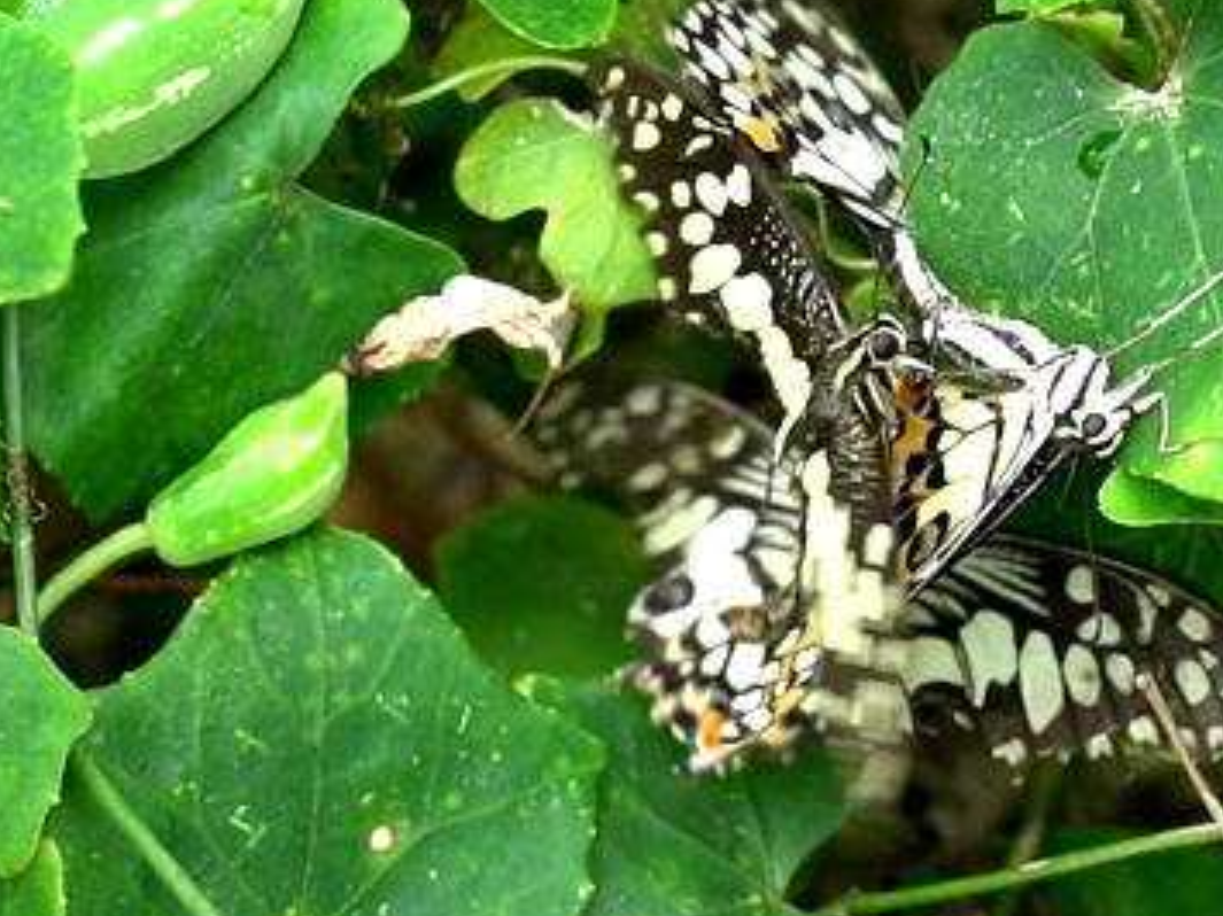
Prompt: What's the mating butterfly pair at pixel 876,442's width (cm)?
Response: ~8.5 centimeters

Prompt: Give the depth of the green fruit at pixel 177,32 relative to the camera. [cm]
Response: ~39.0 centimeters

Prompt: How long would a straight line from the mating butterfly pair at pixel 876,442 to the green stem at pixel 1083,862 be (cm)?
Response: ~4.8 centimeters

